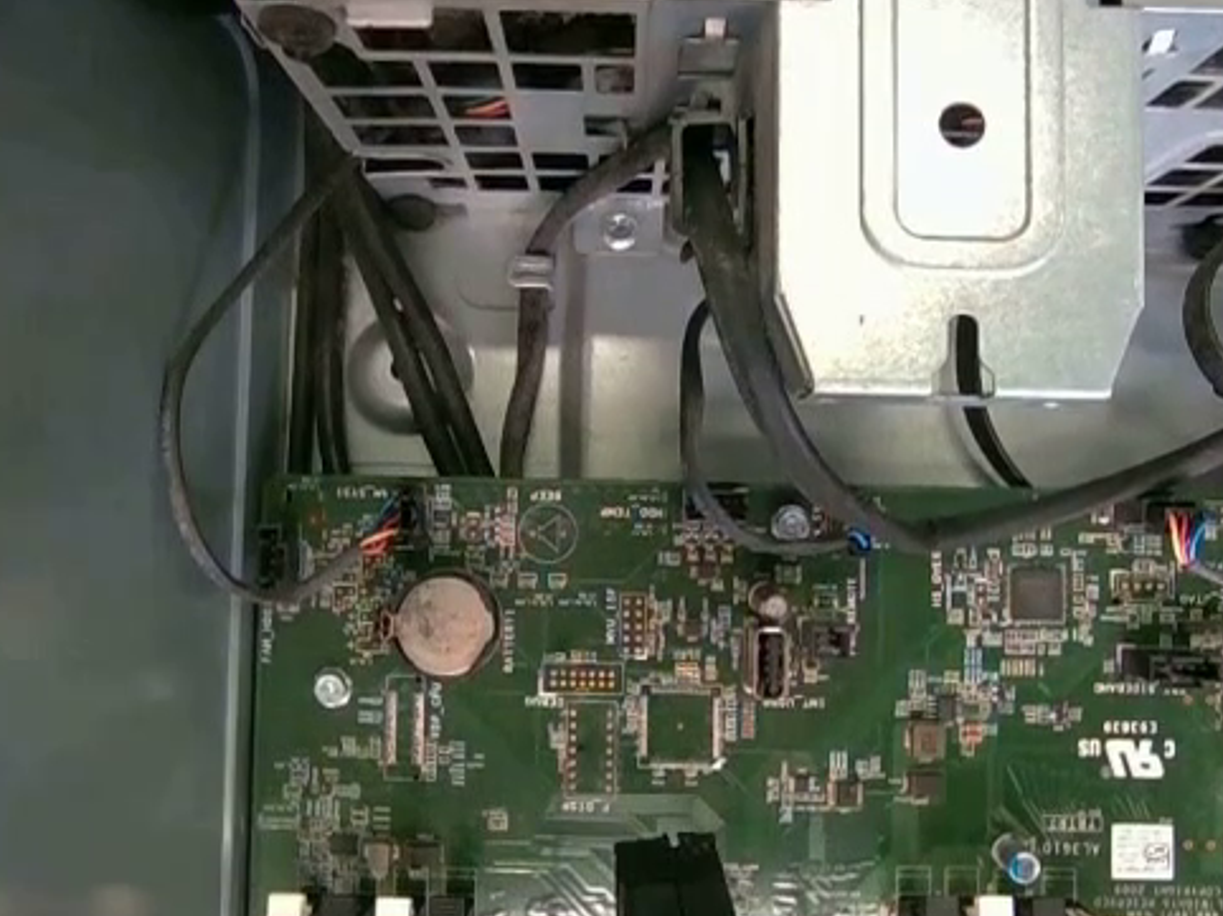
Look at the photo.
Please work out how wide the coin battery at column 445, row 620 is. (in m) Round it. 0.02 m.
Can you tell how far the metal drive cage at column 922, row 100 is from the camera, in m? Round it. 0.13 m.
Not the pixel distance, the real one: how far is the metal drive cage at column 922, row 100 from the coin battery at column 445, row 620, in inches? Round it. 5 in.
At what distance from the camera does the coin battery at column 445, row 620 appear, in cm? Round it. 20 cm.
